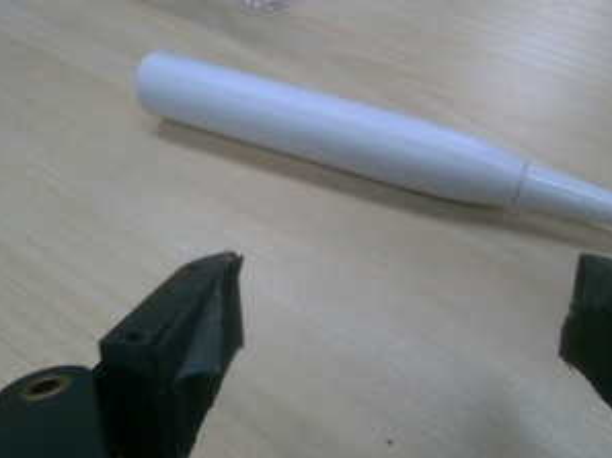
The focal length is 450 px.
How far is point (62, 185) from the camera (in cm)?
17.2
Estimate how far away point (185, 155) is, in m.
0.179
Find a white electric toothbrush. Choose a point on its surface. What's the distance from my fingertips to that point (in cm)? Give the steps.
Where the fingertips would meet: at (398, 272), depth ≈ 11.2 cm
White electric toothbrush: at (368, 140), depth ≈ 16.0 cm
Forward = object depth - fingertip depth = 16.0 - 11.2 = 4.8 cm
Right of the fingertips ≈ -0.7 cm
Down from the fingertips ≈ -4.4 cm
Distance = sqrt(forward^2 + right^2 + down^2) = sqrt(4.8^2 + (-0.7)^2 + (-4.4)^2) = 6.5 cm
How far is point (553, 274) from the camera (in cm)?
15.0
